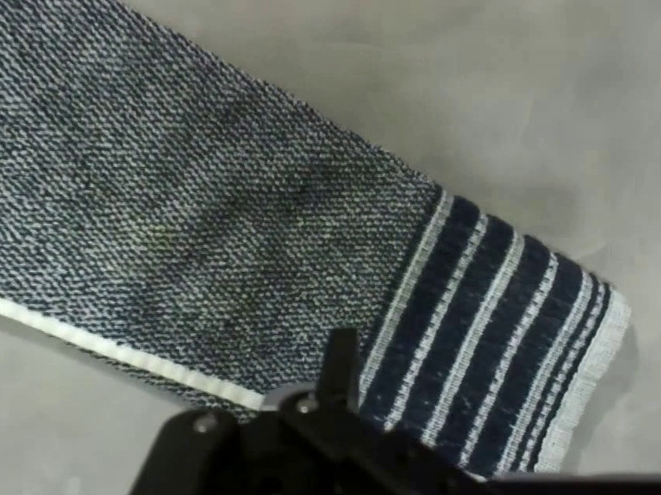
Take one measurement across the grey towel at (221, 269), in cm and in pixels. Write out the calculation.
True size ~ 14.0 cm
Edge pixels: (170, 389), (295, 100)
Size in the image = sqrt((295 - 170)**2 + (389 - 100)**2) = 315 px
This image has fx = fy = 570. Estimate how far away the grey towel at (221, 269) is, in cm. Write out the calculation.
Distance from the camera = focal length * true size / size in the image = 570 * 14.0 / 315 = 25.3 cm
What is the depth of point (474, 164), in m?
0.285
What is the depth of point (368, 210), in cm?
26.1
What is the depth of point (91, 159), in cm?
24.6
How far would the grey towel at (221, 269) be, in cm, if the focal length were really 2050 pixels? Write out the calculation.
Distance from the camera = focal length * true size / size in the image = 2050 * 14.0 / 315 = 91.1 cm
